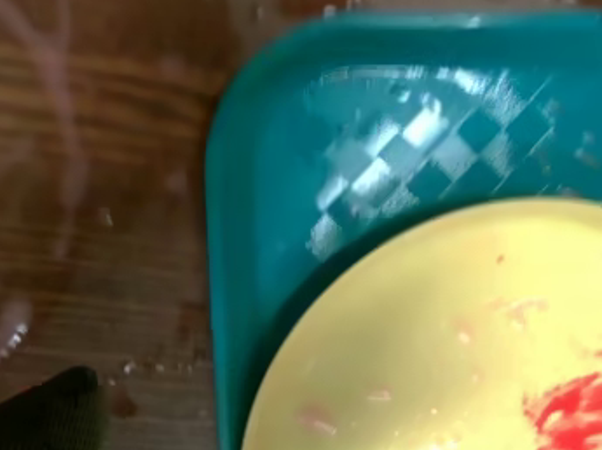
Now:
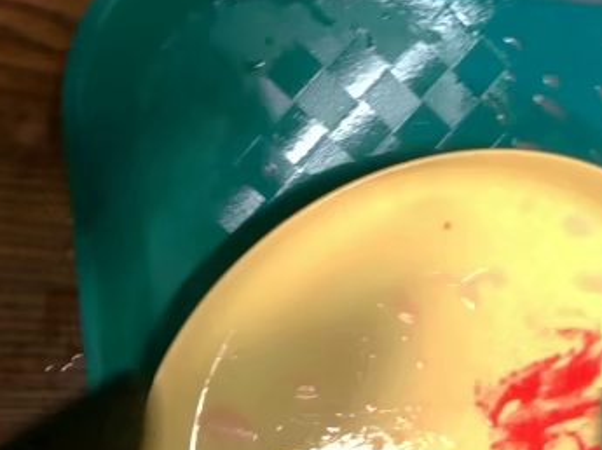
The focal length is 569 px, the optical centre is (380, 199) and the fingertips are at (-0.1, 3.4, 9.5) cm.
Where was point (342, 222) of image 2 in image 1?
[411, 257]
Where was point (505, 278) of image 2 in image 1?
[549, 305]
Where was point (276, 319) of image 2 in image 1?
[356, 335]
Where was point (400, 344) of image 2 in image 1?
[458, 359]
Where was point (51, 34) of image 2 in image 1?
[193, 107]
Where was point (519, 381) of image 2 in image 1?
[561, 394]
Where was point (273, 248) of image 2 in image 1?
[355, 278]
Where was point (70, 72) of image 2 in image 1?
[211, 137]
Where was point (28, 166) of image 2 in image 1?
[172, 208]
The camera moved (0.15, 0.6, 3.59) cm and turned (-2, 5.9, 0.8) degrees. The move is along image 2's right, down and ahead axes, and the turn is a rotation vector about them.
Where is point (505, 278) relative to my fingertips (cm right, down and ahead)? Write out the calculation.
Match in image 1: (549, 305)
Lens distortion: small
With the camera's turn undone = (549, 305) rotated by (2, -5.9, -0.8) degrees = (487, 280)
Disparity in x = 487 - 505 = -18 px
Pixels from centre = 487 - 380 = 107 px
Depth = (focal length * move right - pixels from centre * move ahead) / disparity = (569 * 0.15 - 107 * 3.59) / (-18) = (85.35 - 384.13) / (-18) = -298.78 / (-18) = 16.6 cm
Right of the camera = (x - centre x) * depth / focal length = (505 - 380) * 16.6 / 569 = 3.6 cm
Down from the camera = (y - centre y) * depth / focal length = (278 - 199) * 16.6 / 569 = 2.3 cm
From the fingertips = (right, down, depth) - fingertips = (3.6, 2.3, 16.6) - (-0.1, 3.4, 9.5) = (3.7, -1.1, 7.1) cm
Would closing now pinch that exact spot? no
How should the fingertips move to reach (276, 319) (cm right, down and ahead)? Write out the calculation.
Match in image 1: (356, 335)
Lens distortion: small
With the camera's turn undone = (356, 335) rotated by (2, -5.9, -0.8) degrees = (299, 316)
Disparity in x = 299 - 276 = 23 px
Pixels from centre = 299 - 380 = -81 px
Depth = (focal length * move right - pixels from centre * move ahead) / disparity = (569 * 0.15 - (-81) * 3.59) / 23 = (85.35 - (-290.79)) / 23 = 376.14 / 23 = 16.4 cm
Right of the camera = (x - centre x) * depth / focal length = (276 - 380) * 16.4 / 569 = -3.0 cm
Down from the camera = (y - centre y) * depth / focal length = (319 - 199) * 16.4 / 569 = 3.5 cm
From the fingertips = (right, down, depth) - fingertips = (-3.0, 3.5, 16.4) - (-0.1, 3.4, 9.5) = (-2.9, 0.1, 6.9) cm
Would closing now pinch that exact spot? no
